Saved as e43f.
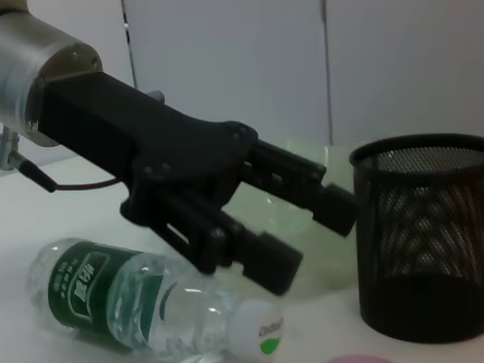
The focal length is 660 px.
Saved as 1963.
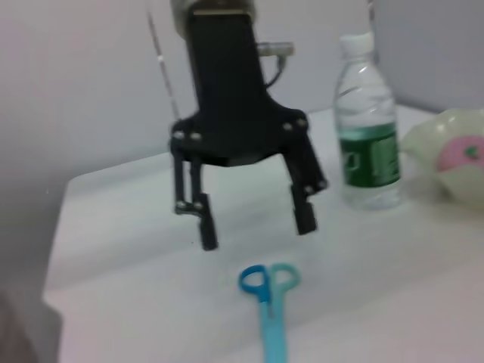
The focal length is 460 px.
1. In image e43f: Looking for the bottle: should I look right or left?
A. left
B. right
A
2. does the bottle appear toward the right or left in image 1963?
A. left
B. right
B
